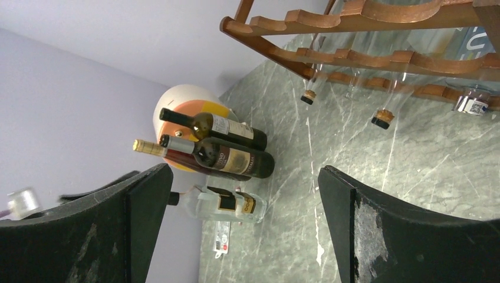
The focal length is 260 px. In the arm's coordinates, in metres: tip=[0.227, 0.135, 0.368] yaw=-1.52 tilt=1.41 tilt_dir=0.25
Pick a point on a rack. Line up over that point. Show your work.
Rack: pixel (367, 16)
Spot straight below the gripper: (453, 223)
Offset right in the picture ≈ 0.051 m (as if seen from straight overhead; perspective puts the point's pixel left of the landing spot)
Offset up in the picture ≈ 0.162 m
Picture right, in the arm's axes = (cos(yaw), sin(yaw)) = (cos(-1.52), sin(-1.52)) = (0.051, -0.999)
Picture up, in the arm's axes = (-sin(yaw), cos(yaw)) = (0.999, 0.051)
Move = offset right × picture right + offset up × picture up = 0.051 × (0.051, -0.999) + 0.162 × (0.999, 0.051) = (0.164, -0.043) m
Goal = tip + move = (0.227, 0.135) + (0.164, -0.043) = (0.391, 0.092) m
Distance to move = √(0.164² + (-0.043)²) = 0.170 m
Lined up to begin with (within 0.02 m)? 0.170 ≥ 0.02, so no
